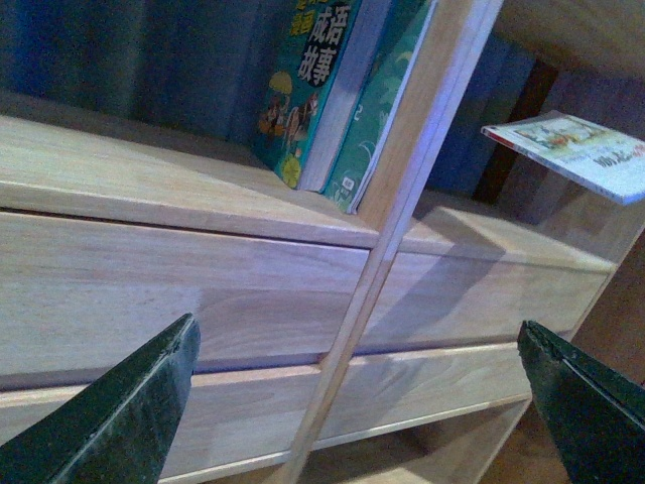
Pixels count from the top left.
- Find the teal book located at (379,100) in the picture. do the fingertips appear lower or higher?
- The fingertips are lower in the picture.
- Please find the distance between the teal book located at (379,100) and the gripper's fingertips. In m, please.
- Looks like 0.353 metres.
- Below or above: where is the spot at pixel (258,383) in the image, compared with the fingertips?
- The spot at pixel (258,383) appears below the fingertips in the image.
